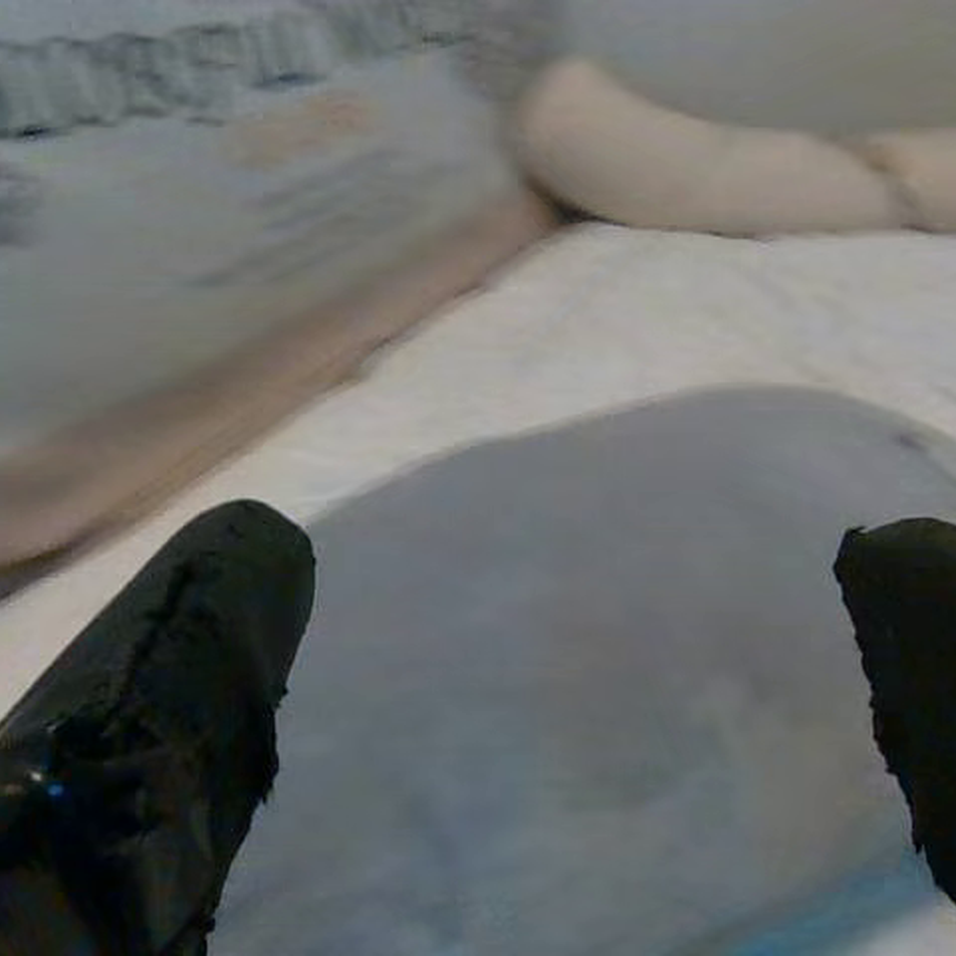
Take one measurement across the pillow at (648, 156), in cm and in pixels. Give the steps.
Physical span ≈ 43.5 cm
Endpoints: (519, 114), (865, 228)
Span in pixels = √((865 - 519)² + (228 - 114)²) = 364 px
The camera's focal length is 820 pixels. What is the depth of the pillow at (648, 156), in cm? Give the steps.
Distance = focal length × physical span / span in pixels = 820 × 43.5 / 364 = 98.0 cm
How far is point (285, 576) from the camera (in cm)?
9.4
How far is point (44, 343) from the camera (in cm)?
53.0
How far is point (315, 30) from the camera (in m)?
0.729
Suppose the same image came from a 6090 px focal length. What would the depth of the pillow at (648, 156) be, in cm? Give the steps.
Distance = focal length × physical span / span in pixels = 6090 × 43.5 / 364 = 727.8 cm
